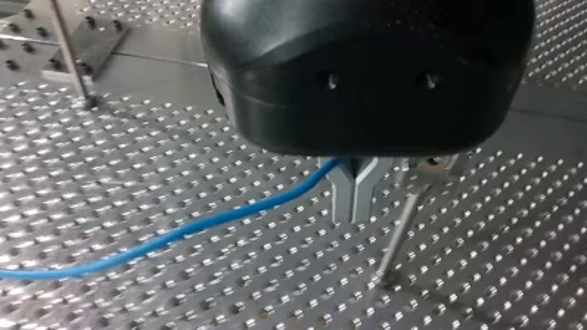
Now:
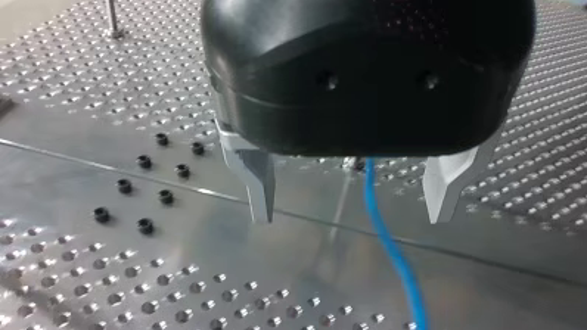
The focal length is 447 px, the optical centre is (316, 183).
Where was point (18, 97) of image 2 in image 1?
[128, 25]
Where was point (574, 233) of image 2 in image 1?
[542, 84]
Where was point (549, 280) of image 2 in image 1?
[525, 113]
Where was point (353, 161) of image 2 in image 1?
hidden
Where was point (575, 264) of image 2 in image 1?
[543, 103]
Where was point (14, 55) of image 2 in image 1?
out of view
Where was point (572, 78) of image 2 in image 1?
out of view
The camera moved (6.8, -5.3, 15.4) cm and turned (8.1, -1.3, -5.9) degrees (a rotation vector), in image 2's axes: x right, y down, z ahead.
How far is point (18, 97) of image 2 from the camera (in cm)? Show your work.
Same point in image 1: (128, 25)
Lens distortion: small
Corrected for the turn = (128, 25) rotated by (-8.1, 1.3, 5.9) degrees = (160, 77)
Shift in x = 160 - 18 = 142 px
Pixels from centre = 160 - 316 = -156 px
Depth = (focal length · move right - pixels from centre · move ahead) / shift = (447 · 6.8 - (-156) · 15.4) / 142 = (3039.6 - (-2402.4)) / 142 = 5442 / 142 = 38.3 cm
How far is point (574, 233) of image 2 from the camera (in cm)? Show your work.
Same point in image 1: (542, 84)
Lens distortion: small
Corrected for the turn = (542, 84) rotated by (-8.1, 1.3, 5.9) degrees = (557, 172)
Shift in y = 172 - 233 = -61 px
Pixels from centre = 172 - 183 = -11 px
Depth = (focal length · move down - pixels from centre · move ahead) / shift = (447 · (-5.3) - (-11) · 15.4) / (-61) = (-2369.1 - (-169.4)) / (-61) = -2199.7 / (-61) = 36.1 cm
